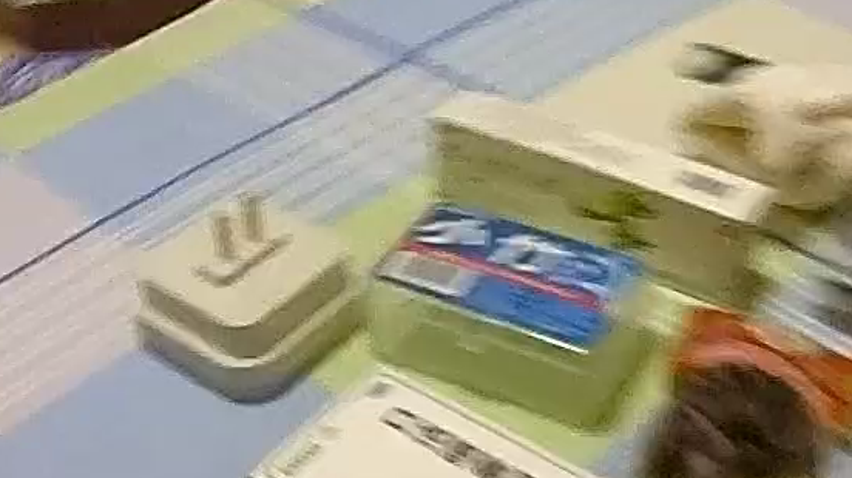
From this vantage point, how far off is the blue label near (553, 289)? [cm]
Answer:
37.5 cm
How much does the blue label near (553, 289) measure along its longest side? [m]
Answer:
0.078 m
